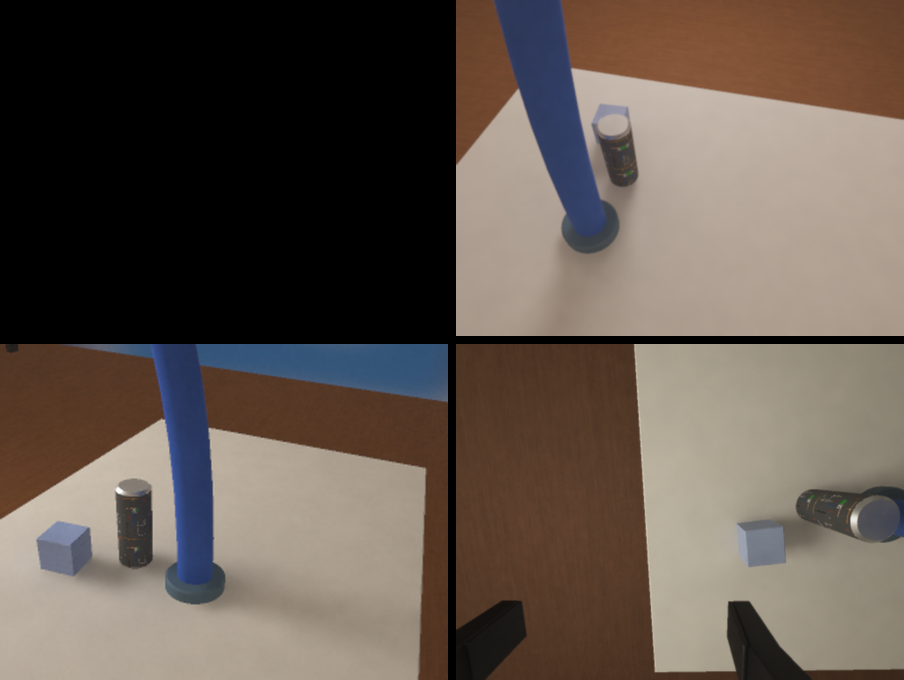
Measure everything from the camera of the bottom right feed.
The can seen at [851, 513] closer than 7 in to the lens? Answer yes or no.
No
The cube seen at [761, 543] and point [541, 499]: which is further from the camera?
Point [541, 499]
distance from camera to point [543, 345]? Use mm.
1081 mm
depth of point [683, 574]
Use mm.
401 mm
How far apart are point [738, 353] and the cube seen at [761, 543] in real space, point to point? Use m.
0.288 m
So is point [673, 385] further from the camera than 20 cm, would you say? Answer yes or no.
Yes
